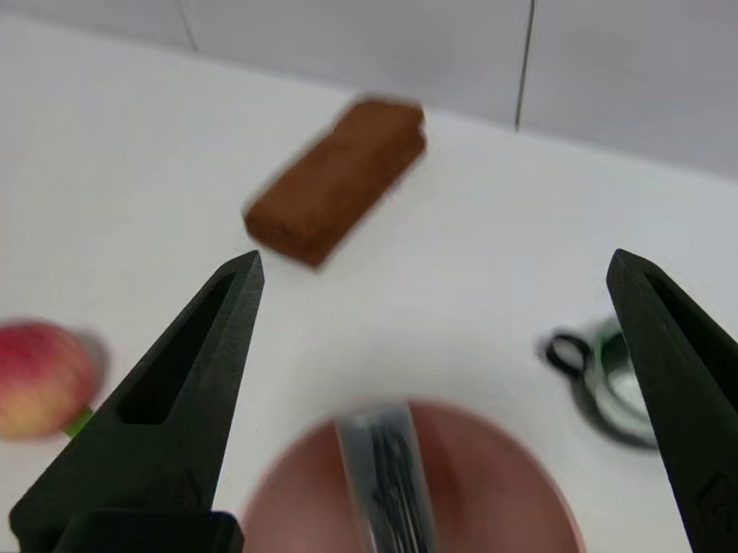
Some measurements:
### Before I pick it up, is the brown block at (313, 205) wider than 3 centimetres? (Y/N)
Y.

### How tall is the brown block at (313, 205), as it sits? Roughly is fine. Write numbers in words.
Five centimetres.

